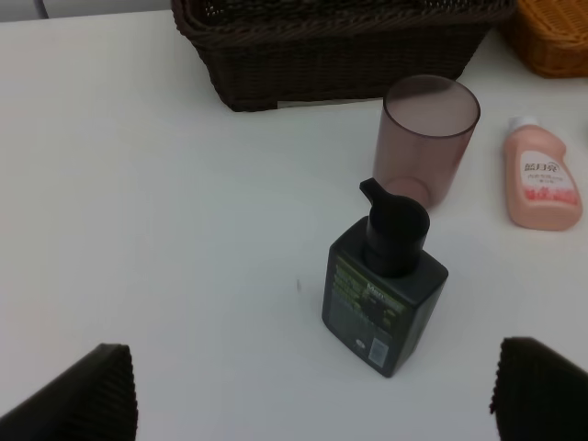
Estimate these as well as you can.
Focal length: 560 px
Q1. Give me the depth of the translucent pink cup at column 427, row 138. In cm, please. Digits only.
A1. 40.7

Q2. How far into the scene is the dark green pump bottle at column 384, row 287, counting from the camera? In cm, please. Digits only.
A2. 31.7

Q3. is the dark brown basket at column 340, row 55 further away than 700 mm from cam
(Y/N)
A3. N

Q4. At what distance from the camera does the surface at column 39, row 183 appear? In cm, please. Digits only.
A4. 50.6

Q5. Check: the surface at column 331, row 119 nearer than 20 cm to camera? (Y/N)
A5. N

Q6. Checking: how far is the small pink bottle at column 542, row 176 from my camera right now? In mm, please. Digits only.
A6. 470

